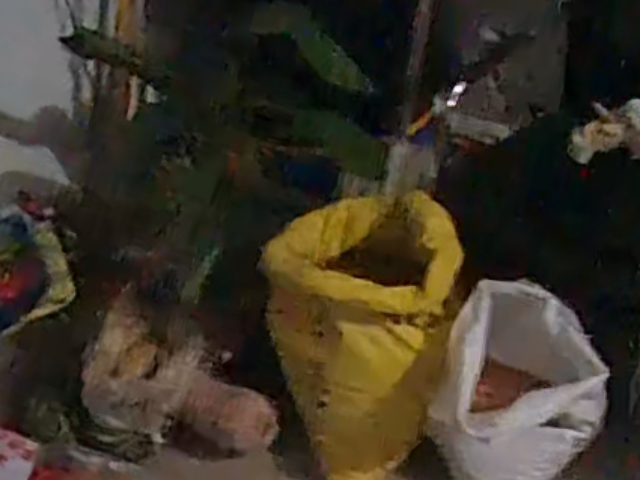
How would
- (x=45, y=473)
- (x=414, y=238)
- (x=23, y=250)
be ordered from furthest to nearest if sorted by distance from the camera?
(x=23, y=250)
(x=45, y=473)
(x=414, y=238)

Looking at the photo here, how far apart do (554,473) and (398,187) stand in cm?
58.5

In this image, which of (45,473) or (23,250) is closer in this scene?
(45,473)

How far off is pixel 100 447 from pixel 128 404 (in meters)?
0.093

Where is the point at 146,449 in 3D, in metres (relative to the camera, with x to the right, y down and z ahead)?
(-0.320, 0.391, 1.690)

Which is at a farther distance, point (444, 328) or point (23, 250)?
point (23, 250)

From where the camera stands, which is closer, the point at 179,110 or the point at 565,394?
the point at 565,394

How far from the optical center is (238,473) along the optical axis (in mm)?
1689

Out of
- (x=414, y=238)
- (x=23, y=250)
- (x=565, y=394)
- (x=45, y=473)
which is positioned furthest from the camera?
(x=23, y=250)

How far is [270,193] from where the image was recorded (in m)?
1.678

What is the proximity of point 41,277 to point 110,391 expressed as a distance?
12.78 inches

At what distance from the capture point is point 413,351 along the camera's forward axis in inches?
57.80

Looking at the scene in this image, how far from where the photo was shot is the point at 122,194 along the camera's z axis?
1956 millimetres

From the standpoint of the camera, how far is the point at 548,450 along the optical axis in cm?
143.6

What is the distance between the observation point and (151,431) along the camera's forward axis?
168.9cm

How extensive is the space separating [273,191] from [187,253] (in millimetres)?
217

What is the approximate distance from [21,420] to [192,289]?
1.253ft

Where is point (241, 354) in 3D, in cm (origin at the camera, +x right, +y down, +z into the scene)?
(-14.5, 21.4, 167.3)

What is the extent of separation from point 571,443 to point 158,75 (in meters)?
0.974

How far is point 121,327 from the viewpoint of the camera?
1.706m

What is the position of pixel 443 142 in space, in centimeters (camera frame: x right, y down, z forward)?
(21.0, -16.7, 148.2)

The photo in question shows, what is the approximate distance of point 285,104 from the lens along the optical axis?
1.520m

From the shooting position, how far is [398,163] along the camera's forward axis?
155.9 cm
